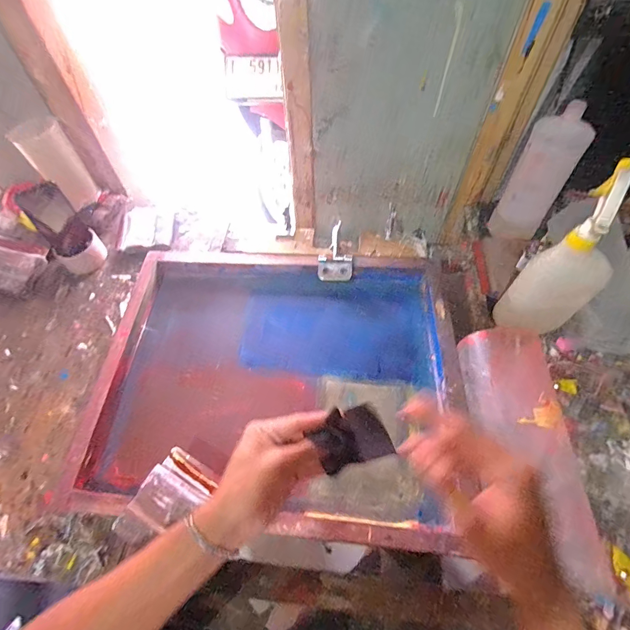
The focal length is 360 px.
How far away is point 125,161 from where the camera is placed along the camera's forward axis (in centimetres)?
81.4

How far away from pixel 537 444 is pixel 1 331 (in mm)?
932

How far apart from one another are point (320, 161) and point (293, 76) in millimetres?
162

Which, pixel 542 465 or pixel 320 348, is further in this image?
pixel 320 348

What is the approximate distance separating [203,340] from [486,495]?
0.499m

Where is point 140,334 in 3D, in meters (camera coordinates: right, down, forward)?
(-0.310, 0.036, 0.633)

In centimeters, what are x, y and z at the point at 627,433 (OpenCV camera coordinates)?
(42.9, 16.3, 51.7)

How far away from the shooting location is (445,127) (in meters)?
0.672

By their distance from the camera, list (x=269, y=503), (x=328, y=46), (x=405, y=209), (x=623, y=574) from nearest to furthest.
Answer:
(x=269, y=503) → (x=623, y=574) → (x=328, y=46) → (x=405, y=209)

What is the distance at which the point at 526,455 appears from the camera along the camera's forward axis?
51.9cm

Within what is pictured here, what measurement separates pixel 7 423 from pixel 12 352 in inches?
6.01

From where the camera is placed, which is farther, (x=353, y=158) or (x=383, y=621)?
(x=353, y=158)

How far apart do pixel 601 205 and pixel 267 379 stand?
19.40 inches

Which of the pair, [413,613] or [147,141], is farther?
[147,141]

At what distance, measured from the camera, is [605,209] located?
16.81 inches

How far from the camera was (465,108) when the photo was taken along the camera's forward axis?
2.105 ft

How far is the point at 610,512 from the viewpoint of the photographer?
1.560 feet

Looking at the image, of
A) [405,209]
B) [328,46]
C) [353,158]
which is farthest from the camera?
[405,209]

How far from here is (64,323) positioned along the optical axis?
67.6cm

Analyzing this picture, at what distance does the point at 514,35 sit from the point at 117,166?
77.9 cm

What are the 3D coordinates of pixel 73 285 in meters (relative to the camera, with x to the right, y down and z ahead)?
(-0.491, -0.059, 0.717)

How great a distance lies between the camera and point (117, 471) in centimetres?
52.8

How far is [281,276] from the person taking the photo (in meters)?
0.682
